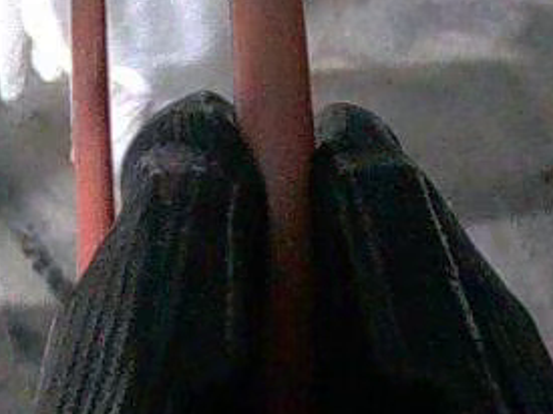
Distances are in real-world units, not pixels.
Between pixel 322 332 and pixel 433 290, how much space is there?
0.48 inches

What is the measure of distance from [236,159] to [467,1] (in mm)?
848

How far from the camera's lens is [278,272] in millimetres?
77

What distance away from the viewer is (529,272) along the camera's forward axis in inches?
31.05

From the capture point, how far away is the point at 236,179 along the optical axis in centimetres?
7.5

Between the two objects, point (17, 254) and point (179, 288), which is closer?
point (179, 288)

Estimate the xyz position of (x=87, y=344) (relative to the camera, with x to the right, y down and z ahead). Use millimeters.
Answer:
(-15, 11, 63)

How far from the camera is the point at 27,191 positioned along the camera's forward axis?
73.8 centimetres

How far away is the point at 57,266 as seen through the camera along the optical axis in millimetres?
723

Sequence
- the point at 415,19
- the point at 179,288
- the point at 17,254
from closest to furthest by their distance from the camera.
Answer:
the point at 179,288
the point at 17,254
the point at 415,19

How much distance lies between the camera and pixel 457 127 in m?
0.824

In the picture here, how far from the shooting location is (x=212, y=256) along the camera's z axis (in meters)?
0.067

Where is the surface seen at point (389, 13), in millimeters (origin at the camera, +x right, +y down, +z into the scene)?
(119, -206, 856)

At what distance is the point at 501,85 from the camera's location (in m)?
0.844

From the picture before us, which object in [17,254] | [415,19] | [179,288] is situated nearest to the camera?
[179,288]

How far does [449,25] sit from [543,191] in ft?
0.647

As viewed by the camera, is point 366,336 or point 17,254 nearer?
point 366,336

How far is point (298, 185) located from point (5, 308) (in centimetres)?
67.5

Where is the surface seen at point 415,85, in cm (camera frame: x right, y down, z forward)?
(14.1, -12.5, 83.3)

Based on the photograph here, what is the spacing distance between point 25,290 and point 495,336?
0.692 metres

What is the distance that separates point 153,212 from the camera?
7.0 centimetres
